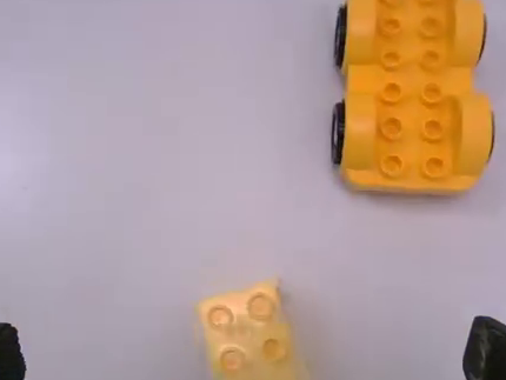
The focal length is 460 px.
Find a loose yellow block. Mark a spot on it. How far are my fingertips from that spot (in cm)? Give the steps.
Where the fingertips would meet: pixel (241, 347), depth: about 9.5 cm
Loose yellow block: pixel (253, 350), depth: about 16.9 cm
Ahead = object depth - fingertip depth = 16.9 - 9.5 = 7.4 cm
Right of the fingertips: about 0.5 cm
Down from the fingertips: about 2.8 cm
Distance = sqrt(ahead^2 + right^2 + down^2) = sqrt(7.4^2 + 0.5^2 + 2.8^2) = 7.9 cm
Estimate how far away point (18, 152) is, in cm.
22.4
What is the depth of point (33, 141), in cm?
22.5
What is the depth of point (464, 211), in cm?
19.7
